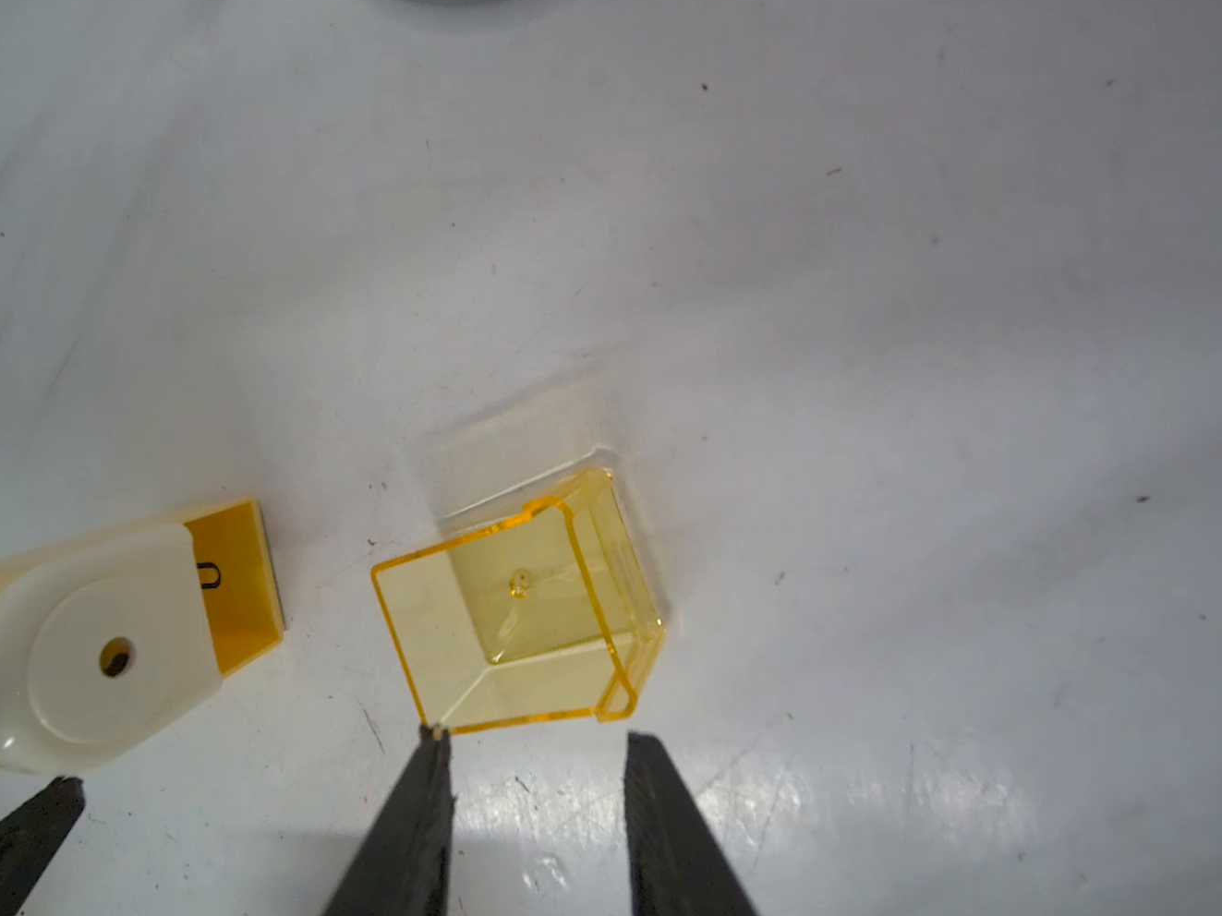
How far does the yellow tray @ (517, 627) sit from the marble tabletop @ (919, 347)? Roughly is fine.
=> About 0.12 metres.
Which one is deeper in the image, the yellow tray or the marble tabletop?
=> The yellow tray.
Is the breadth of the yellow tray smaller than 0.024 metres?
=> No.
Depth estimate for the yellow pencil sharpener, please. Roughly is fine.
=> About 0.14 metres.
